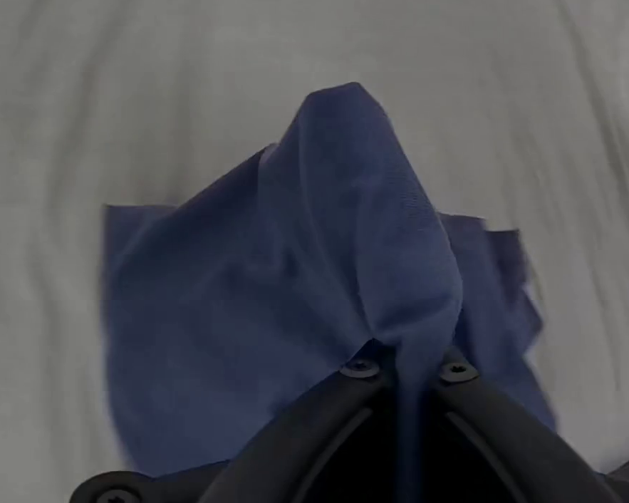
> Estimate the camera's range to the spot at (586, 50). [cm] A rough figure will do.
34cm
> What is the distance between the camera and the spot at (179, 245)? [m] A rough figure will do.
0.21m
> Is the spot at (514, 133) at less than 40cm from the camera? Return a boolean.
True
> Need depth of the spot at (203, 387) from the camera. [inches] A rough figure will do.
8in
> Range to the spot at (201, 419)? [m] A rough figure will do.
0.19m
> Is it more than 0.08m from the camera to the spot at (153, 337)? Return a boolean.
True
